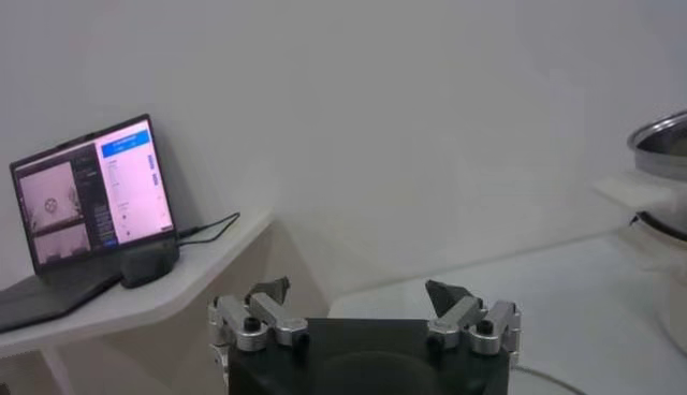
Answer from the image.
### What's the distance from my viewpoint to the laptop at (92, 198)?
Approximately 70 centimeters.

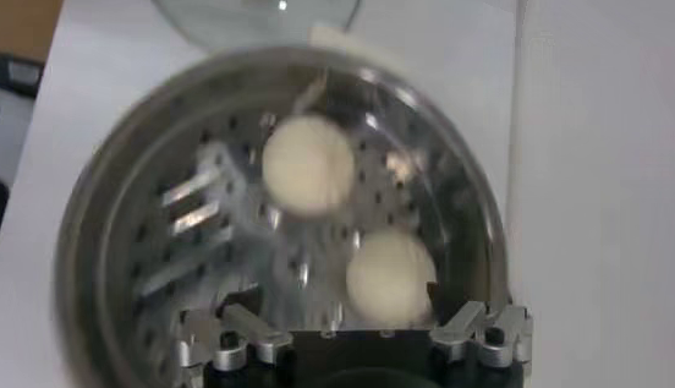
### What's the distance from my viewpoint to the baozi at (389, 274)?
Approximately 30 centimeters.

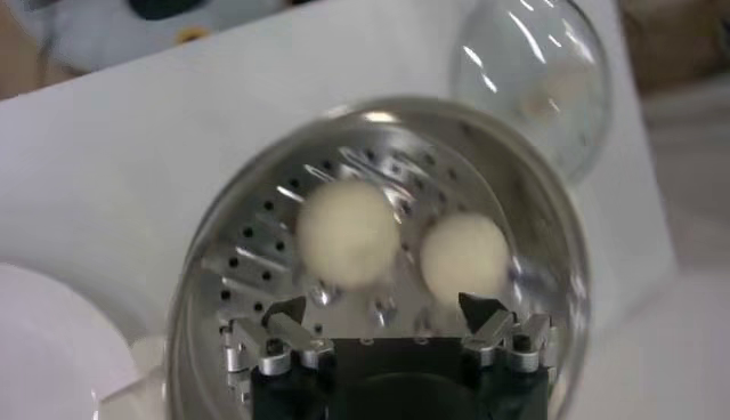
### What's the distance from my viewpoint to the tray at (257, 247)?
Approximately 26 centimeters.

